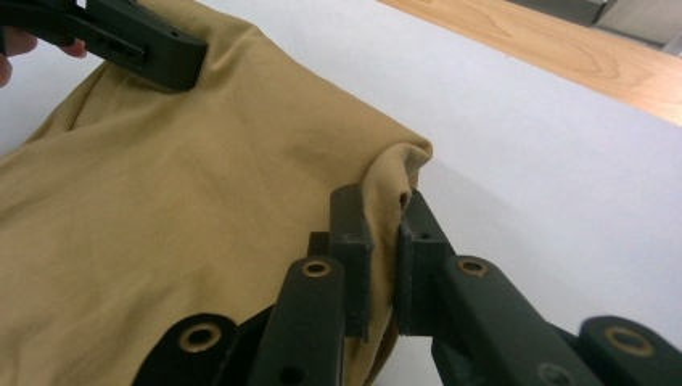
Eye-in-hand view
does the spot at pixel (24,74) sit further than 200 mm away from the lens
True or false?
True
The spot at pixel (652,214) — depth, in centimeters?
~16.4 cm
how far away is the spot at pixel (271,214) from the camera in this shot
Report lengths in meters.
~0.114 m
